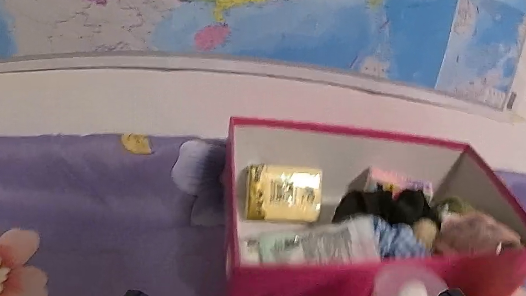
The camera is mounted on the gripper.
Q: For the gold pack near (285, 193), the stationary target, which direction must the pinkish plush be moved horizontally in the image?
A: left
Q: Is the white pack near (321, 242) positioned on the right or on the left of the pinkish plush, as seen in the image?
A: left
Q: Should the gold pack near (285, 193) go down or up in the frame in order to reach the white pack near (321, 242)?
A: down
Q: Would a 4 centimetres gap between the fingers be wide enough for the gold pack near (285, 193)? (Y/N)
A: N
